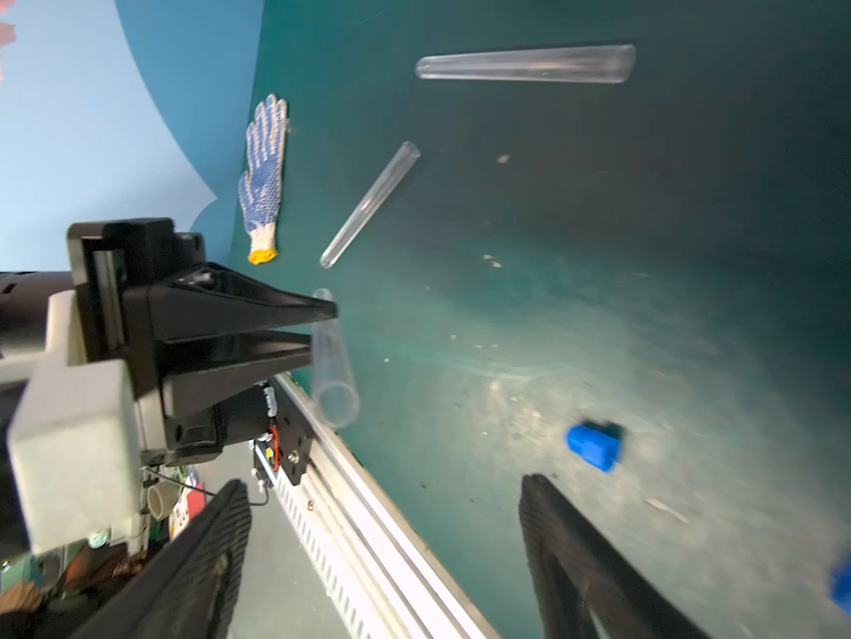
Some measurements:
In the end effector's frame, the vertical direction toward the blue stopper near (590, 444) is down.
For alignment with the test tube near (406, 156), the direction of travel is right.
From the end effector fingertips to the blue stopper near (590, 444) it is 5 inches.
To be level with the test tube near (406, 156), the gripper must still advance 10 inches.
